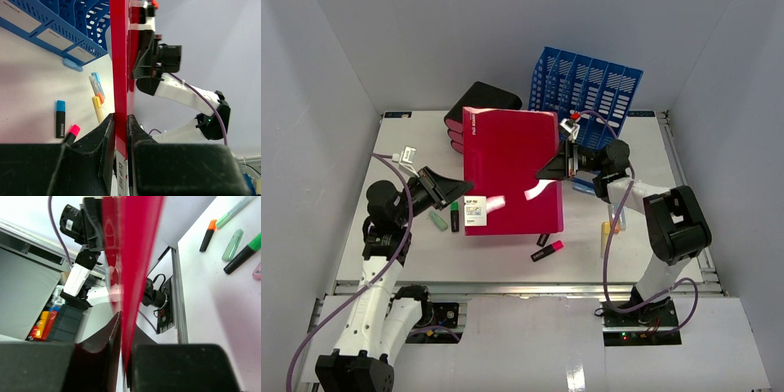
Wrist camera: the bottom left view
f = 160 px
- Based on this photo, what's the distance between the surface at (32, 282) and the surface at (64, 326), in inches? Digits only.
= 34.5
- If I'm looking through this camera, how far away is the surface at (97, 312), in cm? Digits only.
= 270.0
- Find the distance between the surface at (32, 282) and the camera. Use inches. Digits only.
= 99.1
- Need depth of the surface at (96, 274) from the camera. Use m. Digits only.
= 0.852
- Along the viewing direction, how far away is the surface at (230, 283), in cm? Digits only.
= 37.6
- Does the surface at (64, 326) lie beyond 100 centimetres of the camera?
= yes
